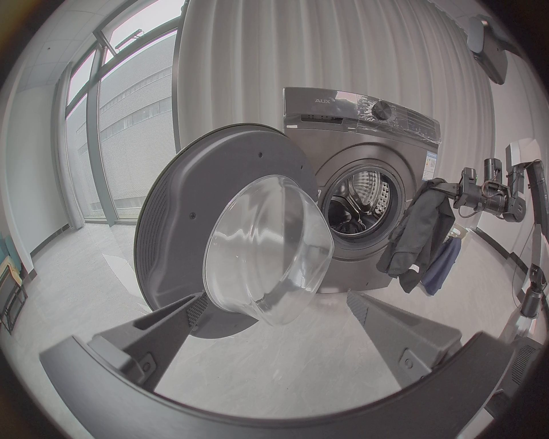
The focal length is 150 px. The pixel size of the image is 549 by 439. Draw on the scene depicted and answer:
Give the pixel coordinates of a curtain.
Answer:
(240, 63)

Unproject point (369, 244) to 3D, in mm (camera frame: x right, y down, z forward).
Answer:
(389, 104, 537)

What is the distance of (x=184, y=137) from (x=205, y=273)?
101.6 centimetres

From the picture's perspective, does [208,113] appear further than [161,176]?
Yes

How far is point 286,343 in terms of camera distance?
480 millimetres

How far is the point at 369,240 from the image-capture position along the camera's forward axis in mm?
535

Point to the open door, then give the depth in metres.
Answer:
[229, 229], 0.200 metres

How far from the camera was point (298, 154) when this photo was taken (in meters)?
0.284

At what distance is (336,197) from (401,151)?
40.7 centimetres

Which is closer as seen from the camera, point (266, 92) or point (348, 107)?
point (348, 107)

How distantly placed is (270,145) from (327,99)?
29.0cm

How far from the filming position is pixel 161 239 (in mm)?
140

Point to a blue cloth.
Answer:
(440, 266)

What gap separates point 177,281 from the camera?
0.512 feet

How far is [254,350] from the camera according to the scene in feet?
1.489

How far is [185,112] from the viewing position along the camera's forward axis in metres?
0.743

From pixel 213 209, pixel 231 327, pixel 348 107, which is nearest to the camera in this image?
pixel 213 209

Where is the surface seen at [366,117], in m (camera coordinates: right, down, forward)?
(0.266, -0.294, 0.333)

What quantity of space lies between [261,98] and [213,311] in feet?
3.315

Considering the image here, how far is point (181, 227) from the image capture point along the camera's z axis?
0.147m
